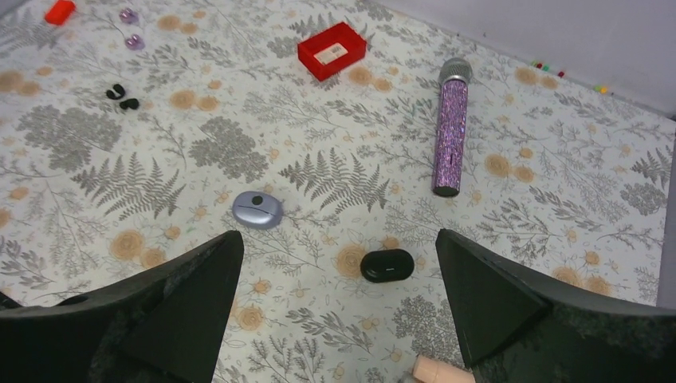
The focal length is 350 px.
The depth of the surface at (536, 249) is 46.2 centimeters.
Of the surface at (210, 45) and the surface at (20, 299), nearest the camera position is the surface at (20, 299).
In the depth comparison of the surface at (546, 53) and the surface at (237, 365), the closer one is the surface at (237, 365).
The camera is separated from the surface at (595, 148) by 53.8 centimeters.
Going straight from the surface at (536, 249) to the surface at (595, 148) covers 21.4 centimeters.
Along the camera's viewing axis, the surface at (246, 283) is 42.6 centimeters out.
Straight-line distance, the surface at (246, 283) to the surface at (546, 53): 62.7 centimeters.
